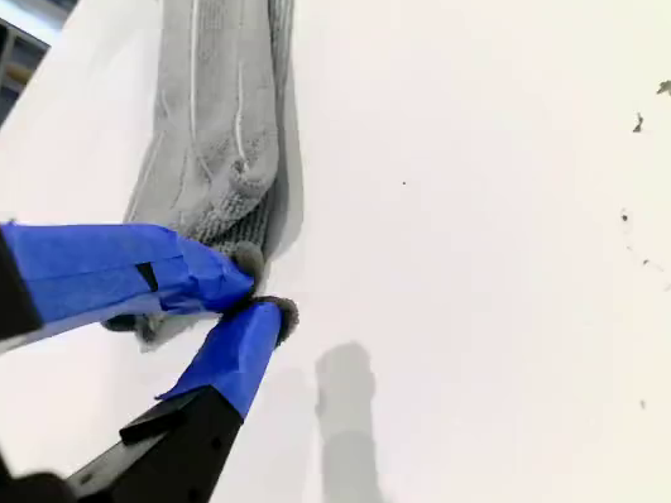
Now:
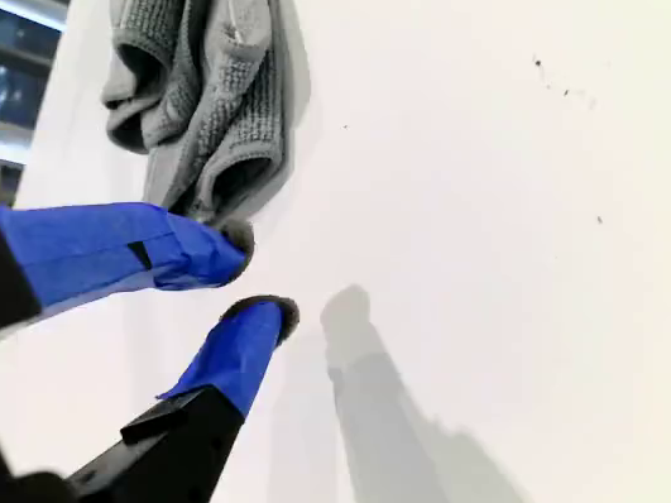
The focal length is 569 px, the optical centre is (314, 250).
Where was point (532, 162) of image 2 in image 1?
[589, 311]
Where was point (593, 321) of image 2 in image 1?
[602, 490]
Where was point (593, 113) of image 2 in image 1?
[664, 292]
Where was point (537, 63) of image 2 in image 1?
[623, 218]
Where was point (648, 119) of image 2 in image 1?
out of view
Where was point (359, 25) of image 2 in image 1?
[450, 90]
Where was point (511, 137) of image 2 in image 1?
[575, 276]
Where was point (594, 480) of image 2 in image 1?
out of view
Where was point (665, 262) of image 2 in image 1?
out of view
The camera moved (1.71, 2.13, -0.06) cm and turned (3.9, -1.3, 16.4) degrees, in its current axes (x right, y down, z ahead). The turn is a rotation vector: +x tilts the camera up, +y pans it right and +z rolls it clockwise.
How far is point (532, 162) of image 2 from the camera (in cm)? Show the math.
In image 1: (589, 311)
Lens distortion: small
Corrected for the turn = (589, 311) rotated by (-3.9, 1.3, -16.4) degrees = (618, 267)
Shift in y = 267 - 162 = 105 px
Pixels from centre = 267 - 250 = 17 px
Depth = (focal length · move down - pixels from centre · move ahead) / shift = (569 · 2.13 - 17 · (-0.06)) / 105 = (1211.97 - (-1.02)) / 105 = 1212.99 / 105 = 11.6 cm
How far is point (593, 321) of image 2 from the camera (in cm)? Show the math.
In image 1: (602, 490)
Lens distortion: small
Corrected for the turn = (602, 490) rotated by (-3.9, 1.3, -16.4) degrees = (691, 442)
Shift in y = 442 - 321 = 121 px
Pixels from centre = 442 - 250 = 192 px
Depth = (focal length · move down - pixels from centre · move ahead) / shift = (569 · 2.13 - 192 · (-0.06)) / 121 = (1211.97 - (-11.52)) / 121 = 1223.49 / 121 = 10.1 cm
